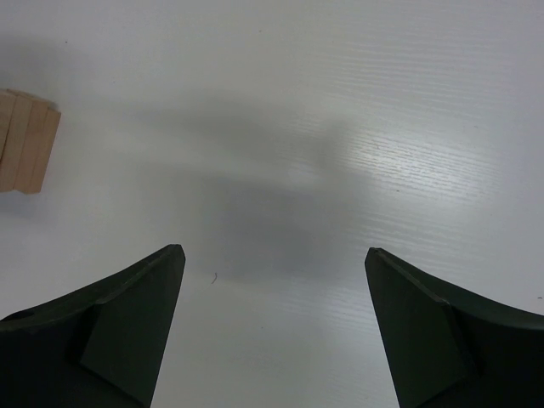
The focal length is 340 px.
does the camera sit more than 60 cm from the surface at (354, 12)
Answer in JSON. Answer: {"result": false}
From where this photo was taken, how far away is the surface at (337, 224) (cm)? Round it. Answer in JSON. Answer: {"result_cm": 26}
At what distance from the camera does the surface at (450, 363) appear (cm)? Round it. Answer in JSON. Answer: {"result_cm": 8}
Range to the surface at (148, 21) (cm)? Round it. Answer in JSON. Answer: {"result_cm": 26}
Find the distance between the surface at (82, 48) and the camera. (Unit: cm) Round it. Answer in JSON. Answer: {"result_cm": 27}
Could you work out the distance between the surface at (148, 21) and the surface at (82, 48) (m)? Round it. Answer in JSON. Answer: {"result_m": 0.06}
